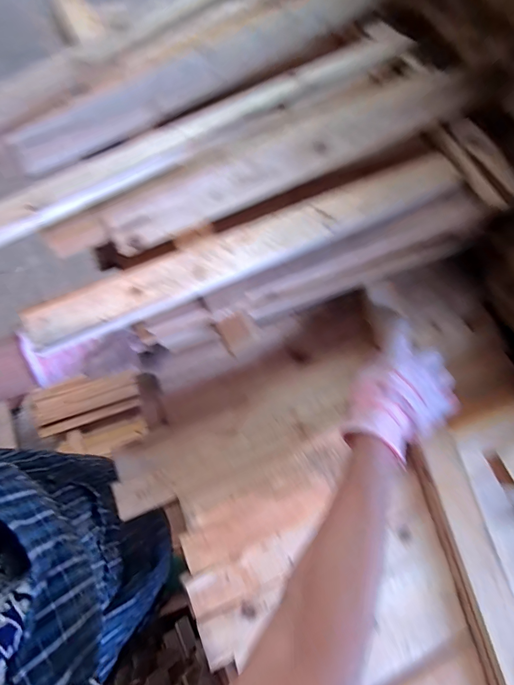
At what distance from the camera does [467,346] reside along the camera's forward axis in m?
0.507

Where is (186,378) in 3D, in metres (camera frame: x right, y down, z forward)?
(-0.093, 0.047, 0.474)

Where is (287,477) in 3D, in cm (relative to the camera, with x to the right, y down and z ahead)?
(3.7, 16.3, 43.3)

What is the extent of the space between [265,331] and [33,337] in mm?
274

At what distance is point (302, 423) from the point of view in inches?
17.89

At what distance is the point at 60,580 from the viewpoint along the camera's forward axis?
0.896 ft

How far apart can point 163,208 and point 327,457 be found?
1.104ft

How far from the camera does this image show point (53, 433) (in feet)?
4.070

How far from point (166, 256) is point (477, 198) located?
38.6cm

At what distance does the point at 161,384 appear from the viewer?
46.9 centimetres

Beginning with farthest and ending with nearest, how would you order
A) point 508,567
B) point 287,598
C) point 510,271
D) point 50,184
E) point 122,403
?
1. point 122,403
2. point 510,271
3. point 508,567
4. point 50,184
5. point 287,598

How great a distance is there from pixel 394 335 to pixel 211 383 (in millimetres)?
240

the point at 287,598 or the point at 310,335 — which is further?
the point at 310,335

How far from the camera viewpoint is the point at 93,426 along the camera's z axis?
4.218ft

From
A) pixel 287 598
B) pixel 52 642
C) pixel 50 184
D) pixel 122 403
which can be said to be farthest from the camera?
pixel 122 403

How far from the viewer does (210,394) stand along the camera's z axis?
0.468 meters

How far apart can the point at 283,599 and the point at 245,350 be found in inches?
10.91

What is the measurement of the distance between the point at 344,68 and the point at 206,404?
43.9 centimetres

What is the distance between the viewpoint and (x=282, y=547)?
407 millimetres

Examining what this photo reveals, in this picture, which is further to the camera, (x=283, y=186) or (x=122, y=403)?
(x=122, y=403)

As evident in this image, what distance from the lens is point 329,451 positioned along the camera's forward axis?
0.438m

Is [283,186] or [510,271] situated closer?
[283,186]

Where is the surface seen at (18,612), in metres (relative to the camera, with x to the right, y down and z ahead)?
(-0.141, 0.160, 0.213)
